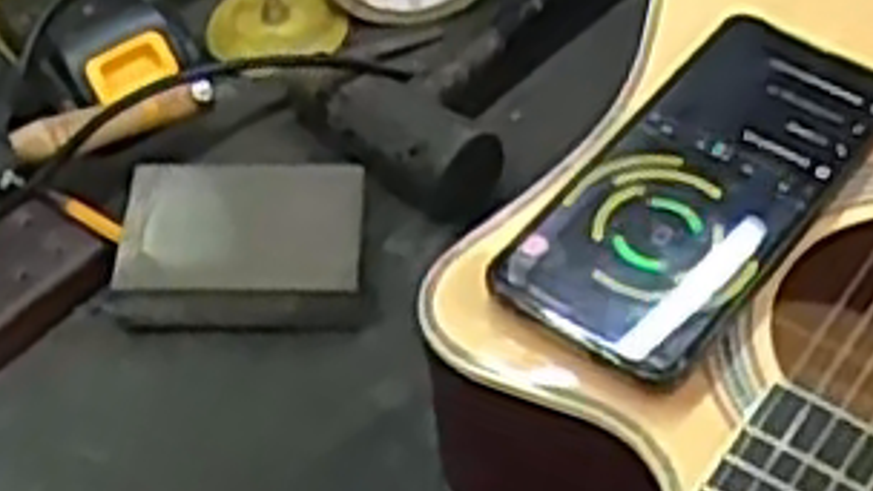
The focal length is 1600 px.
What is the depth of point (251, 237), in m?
0.663
